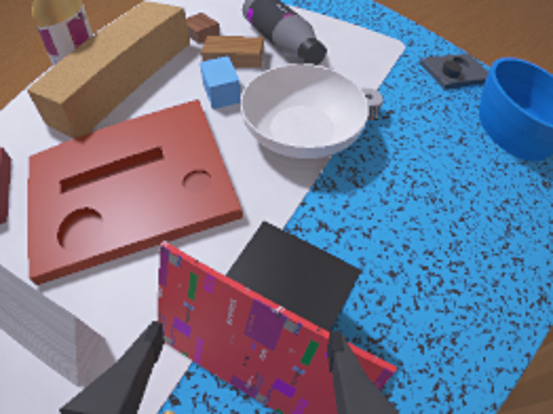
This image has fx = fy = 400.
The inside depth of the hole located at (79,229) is 0.9 cm.
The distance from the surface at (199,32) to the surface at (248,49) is 8.0 cm.
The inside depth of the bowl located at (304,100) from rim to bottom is 3.3 cm.
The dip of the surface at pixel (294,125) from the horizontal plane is 0°.
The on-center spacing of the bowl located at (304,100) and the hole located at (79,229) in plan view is 21.9 cm.
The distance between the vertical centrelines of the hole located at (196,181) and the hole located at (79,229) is 10.5 cm.
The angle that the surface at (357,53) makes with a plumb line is 90°.
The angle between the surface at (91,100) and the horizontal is 90°.
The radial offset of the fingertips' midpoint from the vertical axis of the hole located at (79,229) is 18.1 cm.
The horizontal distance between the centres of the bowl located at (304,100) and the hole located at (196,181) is 11.5 cm.
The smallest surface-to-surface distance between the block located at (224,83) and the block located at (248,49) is 1.9 cm.
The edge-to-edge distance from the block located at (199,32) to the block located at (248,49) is 2.1 cm.
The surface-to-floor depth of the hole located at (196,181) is 0.3 cm.
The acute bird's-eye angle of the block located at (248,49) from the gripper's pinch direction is 3°.
